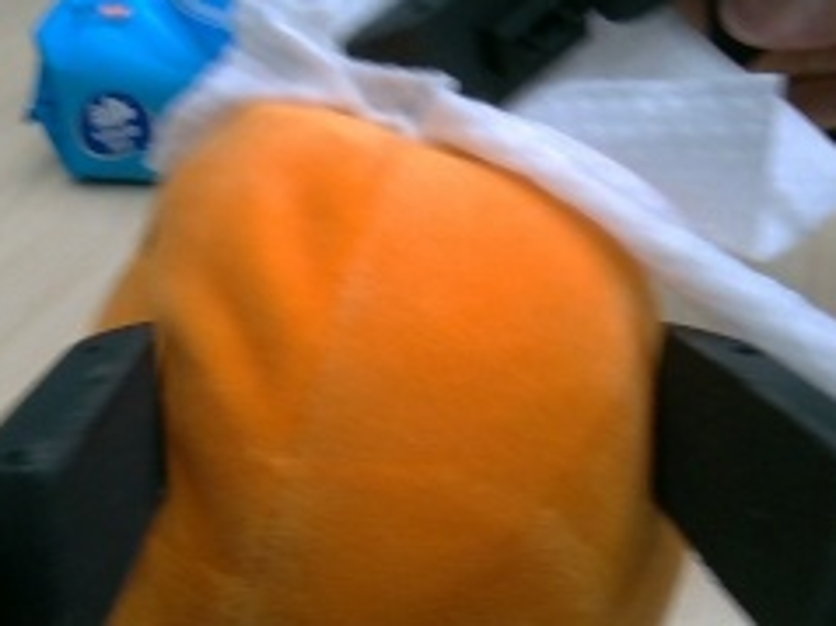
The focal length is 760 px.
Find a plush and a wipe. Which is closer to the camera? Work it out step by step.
Plush: pixel (404, 578), depth ≈ 9.1 cm
Wipe: pixel (774, 208), depth ≈ 12.0 cm
Compare the depths: 9.1 < 12.0
Closer: plush
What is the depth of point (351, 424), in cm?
9.6
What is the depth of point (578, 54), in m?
0.125
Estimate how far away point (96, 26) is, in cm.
30.5
